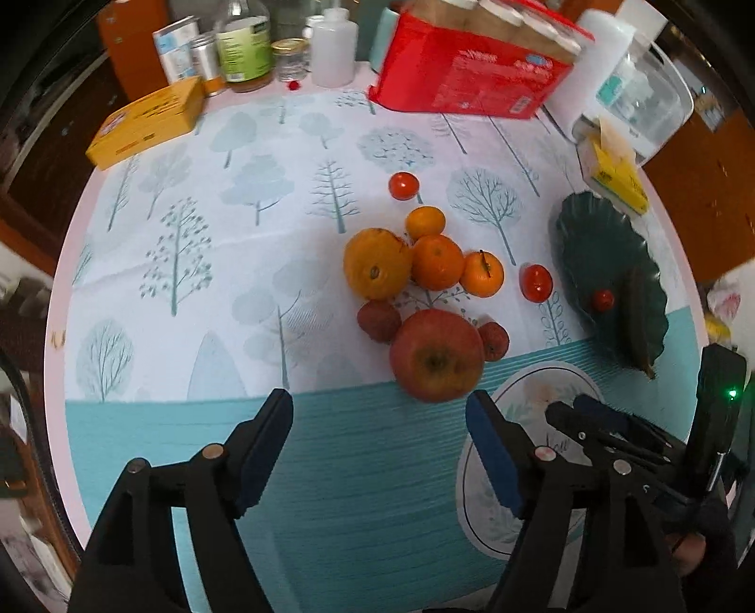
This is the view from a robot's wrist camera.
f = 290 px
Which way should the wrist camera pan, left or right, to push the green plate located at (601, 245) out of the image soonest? left
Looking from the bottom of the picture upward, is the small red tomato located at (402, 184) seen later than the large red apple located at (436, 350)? yes
